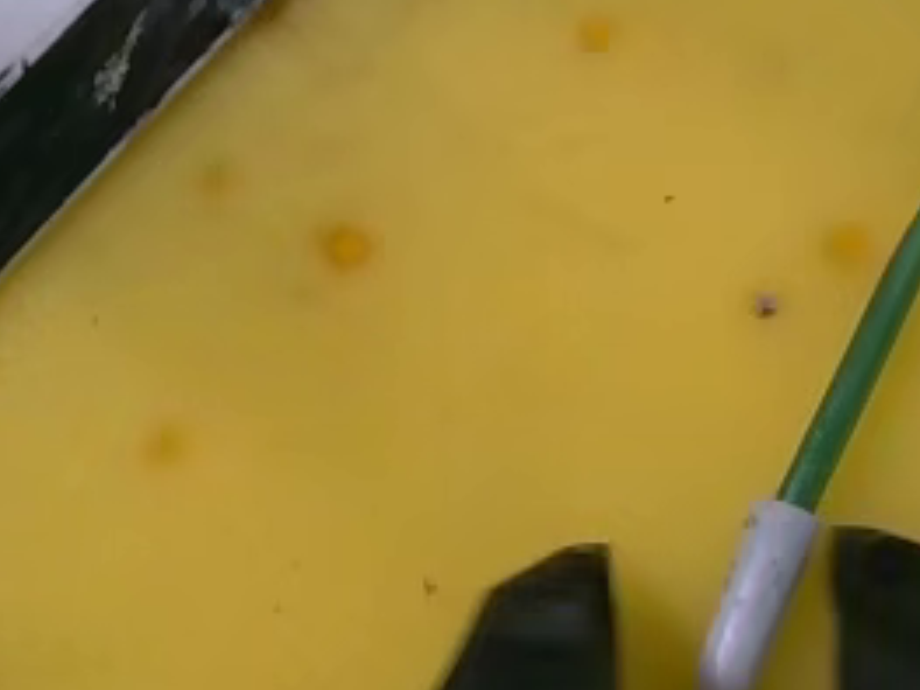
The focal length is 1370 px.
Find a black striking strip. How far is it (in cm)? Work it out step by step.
Location: (75, 103)
Opposite edges: (96, 0), (177, 78)
Size in the image = sqrt((177 - 96)^2 + (78 - 0)^2) = 112 px
Actual size ≈ 1.0 cm
Distance = focal length * actual size / size in the image = 1370 * 1.0 / 112 = 12.2 cm
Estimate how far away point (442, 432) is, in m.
0.115
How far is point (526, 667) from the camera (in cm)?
8.3
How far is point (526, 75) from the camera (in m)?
0.128
